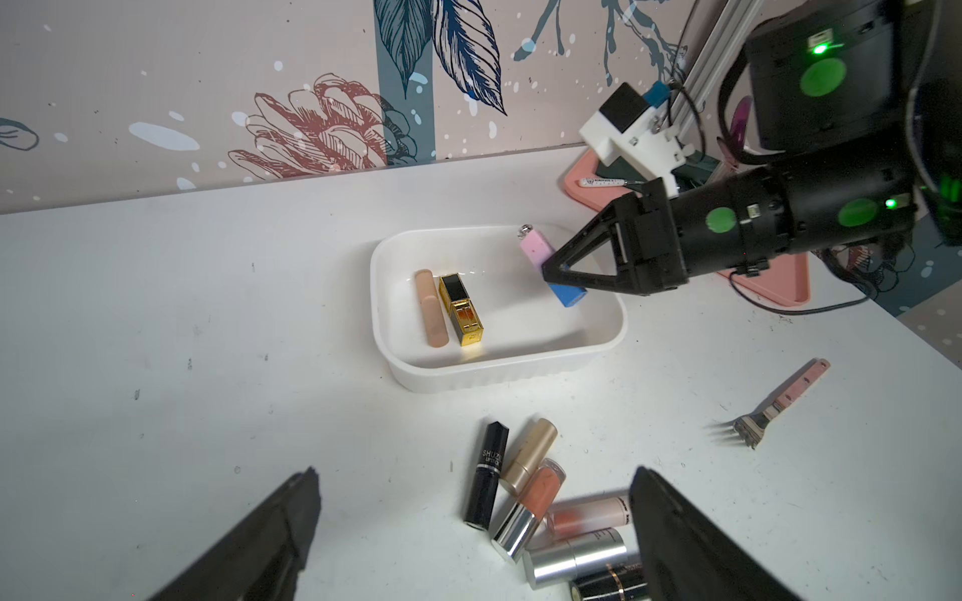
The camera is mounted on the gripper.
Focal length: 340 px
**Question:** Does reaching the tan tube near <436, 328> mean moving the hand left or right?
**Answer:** I'd say left.

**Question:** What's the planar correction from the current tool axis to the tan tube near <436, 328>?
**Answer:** It's 40 mm left and 101 mm down in the gripper's frame.

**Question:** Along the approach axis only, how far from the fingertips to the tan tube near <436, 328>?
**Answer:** 235 mm along the approach axis.

